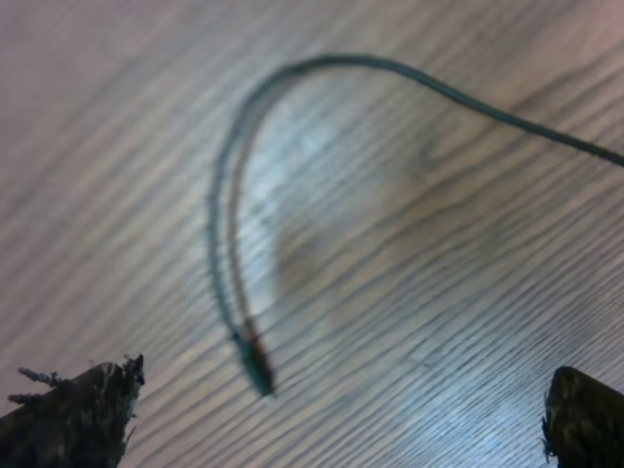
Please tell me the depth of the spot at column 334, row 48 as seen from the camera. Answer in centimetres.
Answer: 18.6 centimetres.
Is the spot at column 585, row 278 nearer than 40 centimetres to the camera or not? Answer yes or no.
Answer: Yes
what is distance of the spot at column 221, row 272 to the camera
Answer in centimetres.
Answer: Estimated at 20.6 centimetres.
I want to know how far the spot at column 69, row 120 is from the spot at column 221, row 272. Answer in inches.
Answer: Around 3.9 inches.
